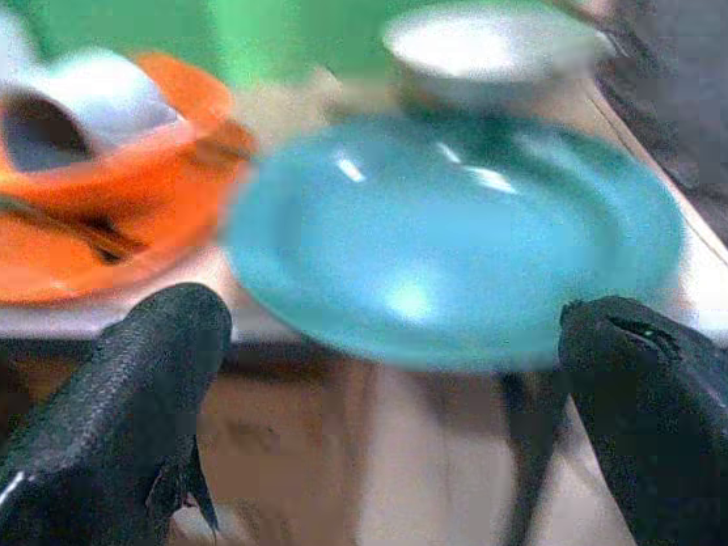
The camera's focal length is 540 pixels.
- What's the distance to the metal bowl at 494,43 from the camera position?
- It's 430 mm away.
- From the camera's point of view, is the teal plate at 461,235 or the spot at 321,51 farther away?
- Looks like the spot at 321,51.
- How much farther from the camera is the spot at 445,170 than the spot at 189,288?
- 245 mm farther.
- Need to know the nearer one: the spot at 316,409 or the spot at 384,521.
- The spot at 316,409 sits closer.
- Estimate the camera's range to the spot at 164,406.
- The spot at 164,406 sits about 71 mm away.
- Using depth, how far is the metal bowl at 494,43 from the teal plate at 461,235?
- Somewhere around 220 mm.
